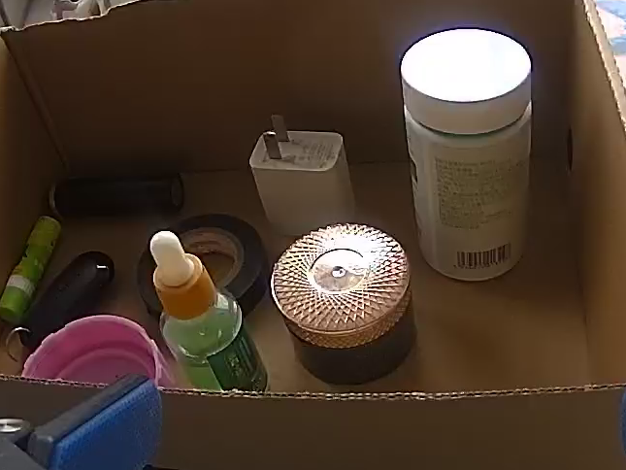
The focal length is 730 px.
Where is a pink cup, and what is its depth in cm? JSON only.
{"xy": [94, 351], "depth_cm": 31.6}
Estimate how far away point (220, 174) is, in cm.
41.8
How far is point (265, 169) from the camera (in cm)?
34.6
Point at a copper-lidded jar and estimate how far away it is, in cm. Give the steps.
Location: (346, 302)
Edge pixels: (318, 228), (382, 376)
Apparent size = sqrt((382 - 318)^2 + (376 - 228)^2) = 161 px
Real size ≈ 7.0 cm
Depth = focal length * real size / apparent size = 730 * 7.0 / 161 = 31.7 cm
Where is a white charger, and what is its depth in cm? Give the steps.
Location: (300, 176)
Edge pixels: (254, 183), (348, 162)
Apparent size = sqrt((348 - 254)^2 + (183 - 162)^2) = 96 px
Real size ≈ 4.7 cm
Depth = focal length * real size / apparent size = 730 * 4.7 / 96 = 35.7 cm
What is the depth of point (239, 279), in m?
0.35
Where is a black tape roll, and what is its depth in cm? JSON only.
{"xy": [225, 249], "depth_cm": 36.6}
